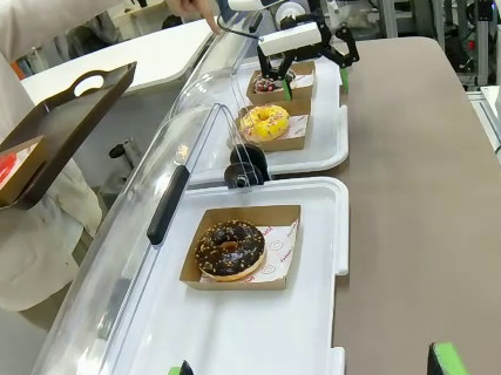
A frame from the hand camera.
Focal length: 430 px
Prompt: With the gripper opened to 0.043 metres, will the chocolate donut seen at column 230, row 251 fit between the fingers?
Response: no

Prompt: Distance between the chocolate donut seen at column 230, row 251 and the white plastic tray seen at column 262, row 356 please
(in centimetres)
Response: 15 centimetres

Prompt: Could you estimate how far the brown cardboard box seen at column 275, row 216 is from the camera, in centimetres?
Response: 58 centimetres

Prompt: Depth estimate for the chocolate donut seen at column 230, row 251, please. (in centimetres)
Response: 54 centimetres

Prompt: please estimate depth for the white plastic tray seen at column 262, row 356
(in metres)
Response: 0.46 metres

